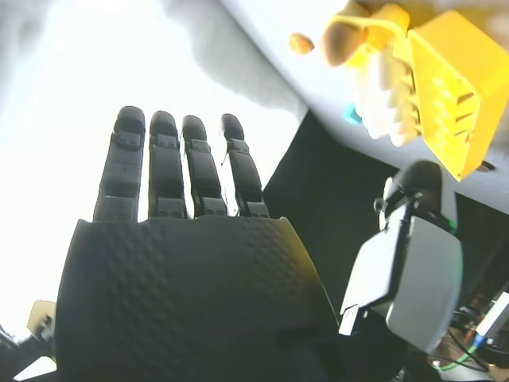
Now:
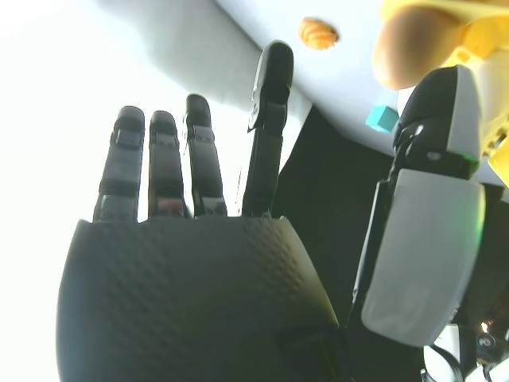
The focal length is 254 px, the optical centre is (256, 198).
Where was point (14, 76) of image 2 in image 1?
[110, 53]
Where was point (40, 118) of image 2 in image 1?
[119, 82]
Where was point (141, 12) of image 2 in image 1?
[188, 24]
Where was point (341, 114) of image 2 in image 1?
[328, 115]
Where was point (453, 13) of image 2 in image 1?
[353, 24]
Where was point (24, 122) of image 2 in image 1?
[109, 83]
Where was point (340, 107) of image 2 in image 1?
[326, 108]
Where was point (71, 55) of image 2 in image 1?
[143, 45]
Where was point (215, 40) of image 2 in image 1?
[234, 47]
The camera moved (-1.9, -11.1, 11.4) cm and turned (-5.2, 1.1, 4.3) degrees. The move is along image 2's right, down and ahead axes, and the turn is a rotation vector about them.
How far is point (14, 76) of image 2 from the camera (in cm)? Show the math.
Match in image 1: (110, 53)
Lens distortion: too large to triangulate
Depth by eye: about 20.3 cm
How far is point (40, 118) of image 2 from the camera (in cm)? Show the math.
Match in image 1: (119, 82)
Lens distortion: too large to triangulate
Depth by eye: about 22.8 cm
